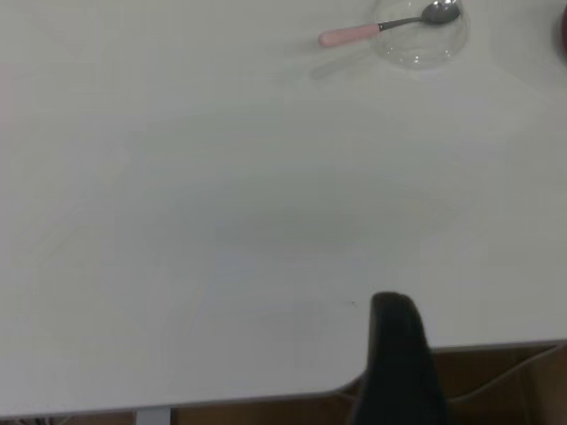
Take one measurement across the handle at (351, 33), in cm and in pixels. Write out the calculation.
Real span: about 5.3 cm
Endpoints: (319, 41), (378, 27)
Span in pixels = sqrt((378 - 319)^2 + (41 - 27)^2) = 61 px
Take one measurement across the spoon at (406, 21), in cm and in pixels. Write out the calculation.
Real span: about 13.0 cm
Endpoints: (320, 45), (460, 7)
Span in pixels = sqrt((460 - 320)^2 + (45 - 7)^2) = 145 px
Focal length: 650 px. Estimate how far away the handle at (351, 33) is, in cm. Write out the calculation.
Distance from the camera = focal length * real span / span in pixels = 650 * 5.3 / 61 = 56.5 cm
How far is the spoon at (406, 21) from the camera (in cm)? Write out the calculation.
Distance from the camera = focal length * real span / span in pixels = 650 * 13.0 / 145 = 58.3 cm
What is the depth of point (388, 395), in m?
0.091
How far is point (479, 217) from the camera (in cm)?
49.6
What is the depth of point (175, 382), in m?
0.446
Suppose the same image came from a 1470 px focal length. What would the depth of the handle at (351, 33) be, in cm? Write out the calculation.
Distance from the camera = focal length * real span / span in pixels = 1470 * 5.3 / 61 = 127.7 cm
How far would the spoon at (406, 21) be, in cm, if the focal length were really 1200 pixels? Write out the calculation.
Distance from the camera = focal length * real span / span in pixels = 1200 * 13.0 / 145 = 107.6 cm
